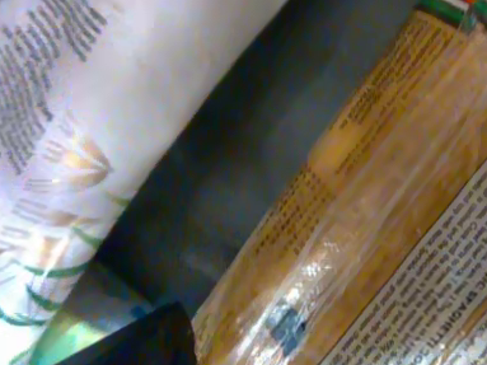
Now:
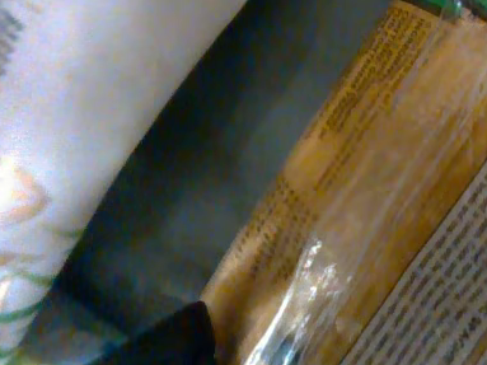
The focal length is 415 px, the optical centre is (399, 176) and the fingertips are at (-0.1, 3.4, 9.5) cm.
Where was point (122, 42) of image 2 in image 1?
[183, 38]
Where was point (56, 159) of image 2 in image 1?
[121, 136]
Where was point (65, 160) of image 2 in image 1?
[128, 137]
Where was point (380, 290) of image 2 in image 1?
[390, 263]
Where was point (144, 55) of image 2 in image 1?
[198, 49]
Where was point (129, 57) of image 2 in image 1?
[187, 51]
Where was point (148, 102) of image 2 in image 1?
[197, 90]
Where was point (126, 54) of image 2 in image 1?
[185, 47]
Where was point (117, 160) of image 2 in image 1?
[168, 139]
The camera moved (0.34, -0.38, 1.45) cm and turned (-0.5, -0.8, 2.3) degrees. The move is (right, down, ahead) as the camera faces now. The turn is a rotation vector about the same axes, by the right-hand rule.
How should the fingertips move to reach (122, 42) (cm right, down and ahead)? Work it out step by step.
In image 1: (183, 38)
Lens distortion: small
Corrected for the turn = (183, 38) rotated by (0.5, 0.8, -2.3) degrees = (184, 44)
Disparity in x = 184 - 122 = 62 px
Pixels from centre = 184 - 399 = -215 px
Depth = (focal length * move right - pixels from centre * move ahead) / disparity = (415 * 0.34 - (-215) * 1.45) / 62 = (141.1 - (-311.75)) / 62 = 452.85 / 62 = 7.3 cm
Right of the camera = (x - centre x) * depth / focal length = (122 - 399) * 7.3 / 415 = -4.9 cm
Down from the camera = (y - centre y) * depth / focal length = (42 - 176) * 7.3 / 415 = -2.4 cm
From the fingertips = (right, down, depth) - fingertips = (-4.9, -2.4, 7.3) - (-0.1, 3.4, 9.5) = (-4.8, -5.8, -2.2) cm
Between the fingers? no
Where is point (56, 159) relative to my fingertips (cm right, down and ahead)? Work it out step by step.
In image 1: (121, 136)
Lens distortion: small
Corrected for the turn = (121, 136) rotated by (0.5, 0.8, -2.3) degrees = (128, 144)
Disparity in x = 128 - 56 = 72 px
Pixels from centre = 128 - 399 = -271 px
Depth = (focal length * move right - pixels from centre * move ahead) / disparity = (415 * 0.34 - (-271) * 1.45) / 72 = (141.1 - (-392.95)) / 72 = 534.05 / 72 = 7.4 cm
Right of the camera = (x - centre x) * depth / focal length = (56 - 399) * 7.4 / 415 = -6.1 cm
Down from the camera = (y - centre y) * depth / focal length = (159 - 176) * 7.4 / 415 = -0.3 cm
From the fingertips = (right, down, depth) - fingertips = (-6.1, -0.3, 7.4) - (-0.1, 3.4, 9.5) = (-6.0, -3.7, -2.1) cm
Between the fingers? no
